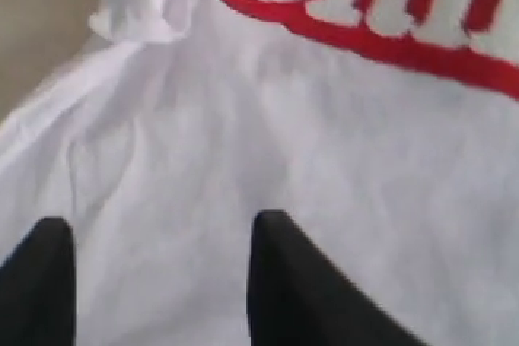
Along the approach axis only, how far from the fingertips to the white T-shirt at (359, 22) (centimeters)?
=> 22.2 cm.
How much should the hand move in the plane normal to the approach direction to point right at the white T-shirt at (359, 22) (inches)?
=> Right 3.8 in / down 0.9 in.
